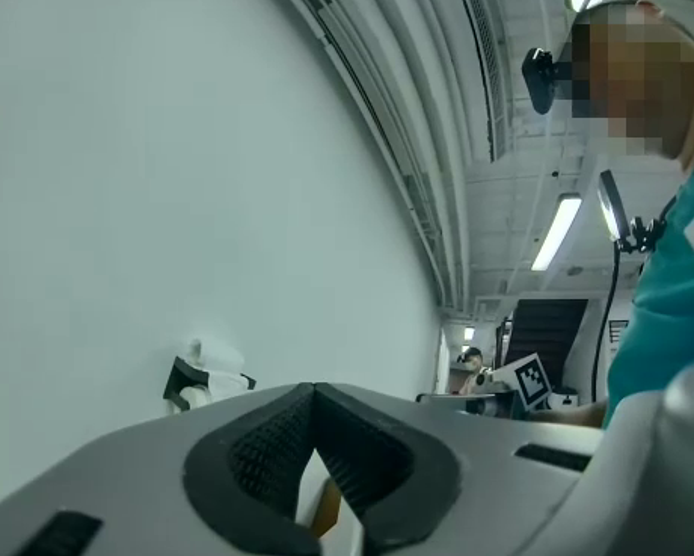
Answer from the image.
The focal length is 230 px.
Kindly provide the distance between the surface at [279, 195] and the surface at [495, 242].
2773 mm
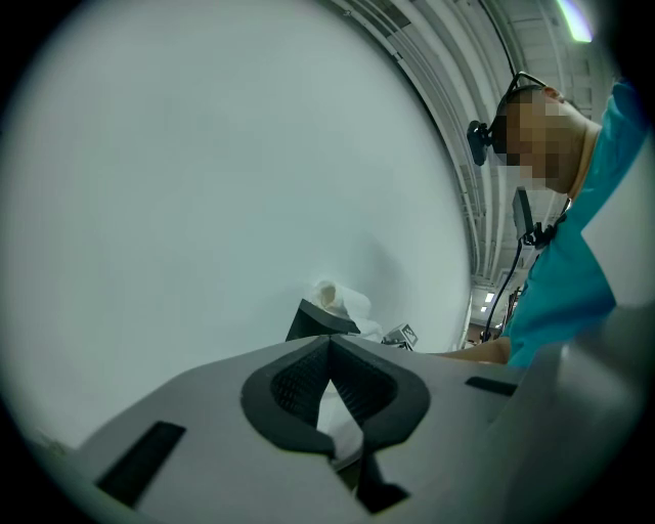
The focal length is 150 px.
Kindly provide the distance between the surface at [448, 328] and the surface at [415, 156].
1629 mm
